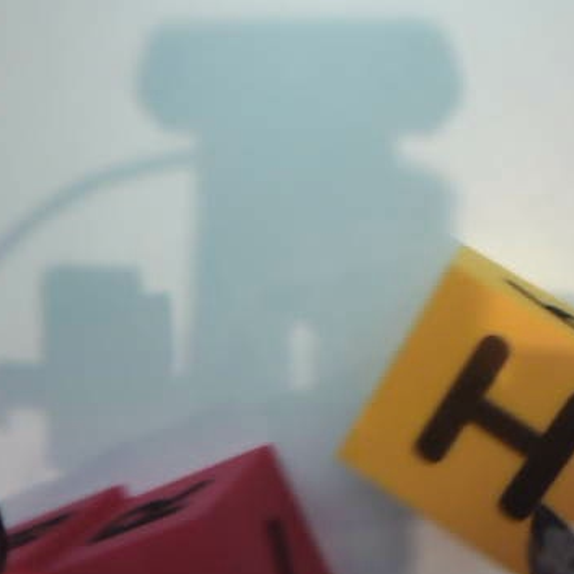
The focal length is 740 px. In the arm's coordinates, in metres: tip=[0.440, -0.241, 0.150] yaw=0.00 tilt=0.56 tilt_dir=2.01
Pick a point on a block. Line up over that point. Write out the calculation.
Block: pixel (509, 405)
Where the gripper would land: (361, 418)
Gap right in the picture ≈ 0.029 m
Gap up in the picture ≈ 0.006 m
Picture right, in the arm's axes = (cos(yaw), sin(yaw)) = (cos(0.00), sin(0.00)) = (1.000, 0.000)
Picture up, in the arm's axes = (-sin(yaw), cos(yaw)) = (0.000, 1.000)
Move = gap right · picture right + gap up · picture up = 0.029 · (1.000, 0.000) + 0.006 · (0.000, 1.000) = (0.029, 0.006) m
Goal = tip + move = (0.440, -0.241) + (0.029, 0.006) = (0.469, -0.235) m
Distance to move = √(0.029² + 0.006²) = 0.030 m
Lined up before moving (within 0.02 m)? 0.030 ≥ 0.02, so no
